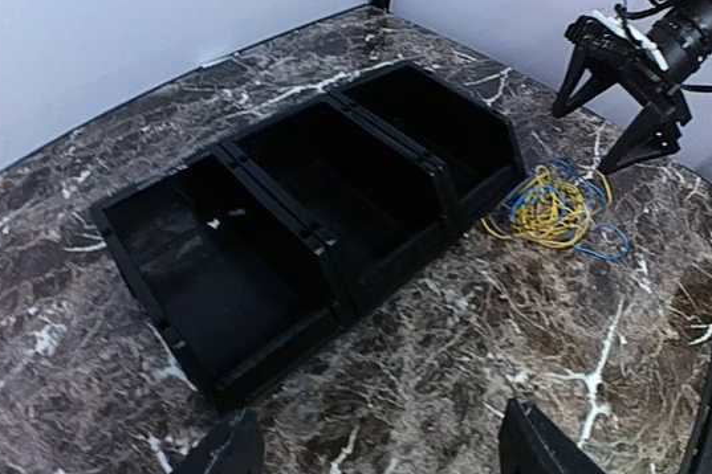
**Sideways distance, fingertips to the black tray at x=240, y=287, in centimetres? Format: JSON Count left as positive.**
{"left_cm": 11.1}

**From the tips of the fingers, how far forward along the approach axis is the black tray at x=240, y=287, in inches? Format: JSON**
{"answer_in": 9.0}

